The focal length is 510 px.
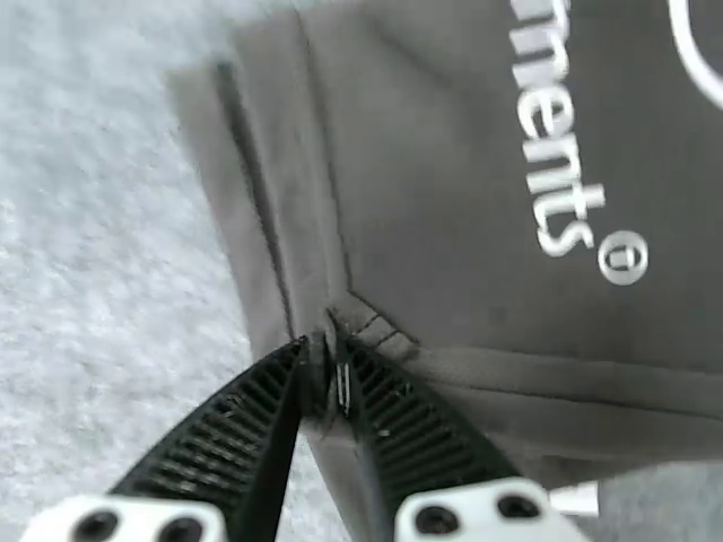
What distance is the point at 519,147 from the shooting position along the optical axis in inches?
5.26

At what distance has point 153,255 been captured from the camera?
0.149 metres

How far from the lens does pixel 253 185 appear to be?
0.139 metres

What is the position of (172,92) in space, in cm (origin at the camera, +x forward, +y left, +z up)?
(13.8, 4.7, 4.6)

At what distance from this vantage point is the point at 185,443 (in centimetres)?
9.0

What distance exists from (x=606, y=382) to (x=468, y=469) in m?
0.080

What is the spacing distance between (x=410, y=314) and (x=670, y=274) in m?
0.069

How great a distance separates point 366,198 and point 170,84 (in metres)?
0.061

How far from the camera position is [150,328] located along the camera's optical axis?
0.505 ft

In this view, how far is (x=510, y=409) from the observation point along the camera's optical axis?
0.144 metres

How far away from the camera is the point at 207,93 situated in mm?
135

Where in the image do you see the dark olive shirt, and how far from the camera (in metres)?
(452, 168), 0.135 metres

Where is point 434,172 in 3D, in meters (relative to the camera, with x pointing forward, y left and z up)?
(0.135, -0.023, 0.024)

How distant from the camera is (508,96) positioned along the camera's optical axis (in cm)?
13.1

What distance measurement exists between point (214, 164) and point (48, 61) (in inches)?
2.08
